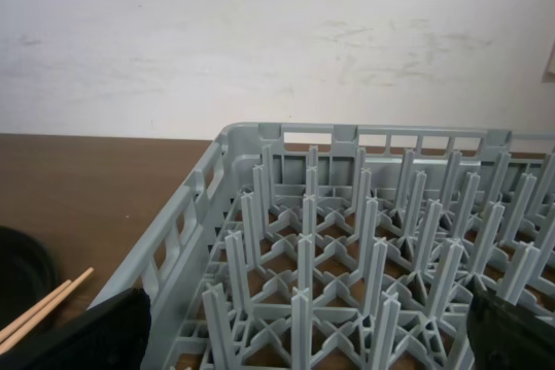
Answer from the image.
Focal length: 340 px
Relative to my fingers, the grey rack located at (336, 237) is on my right.
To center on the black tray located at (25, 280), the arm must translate left.
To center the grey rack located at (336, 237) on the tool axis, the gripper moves 3 cm right and 14 cm down.
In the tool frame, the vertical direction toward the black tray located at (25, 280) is down.
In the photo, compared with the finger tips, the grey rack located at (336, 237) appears higher.
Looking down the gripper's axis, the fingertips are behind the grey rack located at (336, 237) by 24 cm.
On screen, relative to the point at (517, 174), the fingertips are lower.
